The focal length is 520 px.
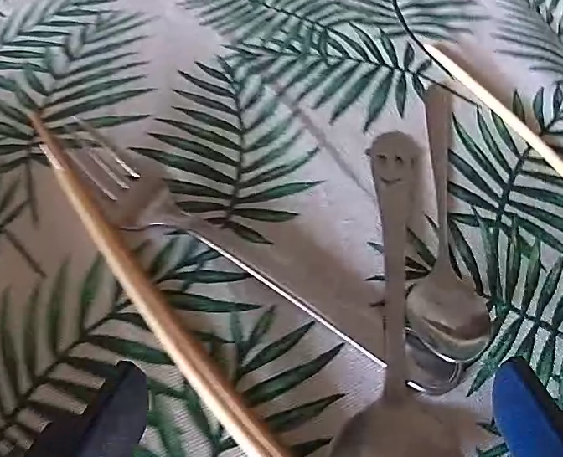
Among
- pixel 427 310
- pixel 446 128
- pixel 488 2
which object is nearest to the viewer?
pixel 427 310

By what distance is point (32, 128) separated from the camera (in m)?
0.224

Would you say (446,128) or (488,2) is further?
(488,2)

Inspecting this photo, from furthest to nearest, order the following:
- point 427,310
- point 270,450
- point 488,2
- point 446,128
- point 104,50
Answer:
point 488,2 → point 104,50 → point 446,128 → point 427,310 → point 270,450

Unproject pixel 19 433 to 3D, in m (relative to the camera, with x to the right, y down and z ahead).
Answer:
(-0.089, 0.068, 0.147)

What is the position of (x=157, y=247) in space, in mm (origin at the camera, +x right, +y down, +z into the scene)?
(-46, 7, 187)

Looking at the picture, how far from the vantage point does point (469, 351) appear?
0.519 feet

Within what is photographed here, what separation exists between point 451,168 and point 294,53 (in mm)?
99

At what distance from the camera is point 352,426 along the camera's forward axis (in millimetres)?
147

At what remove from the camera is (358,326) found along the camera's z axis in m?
0.168

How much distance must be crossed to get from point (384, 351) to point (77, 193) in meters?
0.133

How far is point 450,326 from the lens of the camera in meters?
0.163

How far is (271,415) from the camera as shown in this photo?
0.501 ft

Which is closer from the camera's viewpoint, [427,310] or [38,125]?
[427,310]

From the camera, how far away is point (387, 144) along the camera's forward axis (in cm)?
21.4

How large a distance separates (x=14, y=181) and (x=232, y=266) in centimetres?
10.9

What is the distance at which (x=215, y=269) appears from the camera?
0.182 m

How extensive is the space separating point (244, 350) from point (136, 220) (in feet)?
0.219

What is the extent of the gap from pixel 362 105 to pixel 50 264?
150mm

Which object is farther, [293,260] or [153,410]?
[293,260]

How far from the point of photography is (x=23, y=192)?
0.203 meters

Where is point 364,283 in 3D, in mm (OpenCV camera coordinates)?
(29, 19, 178)

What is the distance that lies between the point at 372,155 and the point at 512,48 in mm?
124
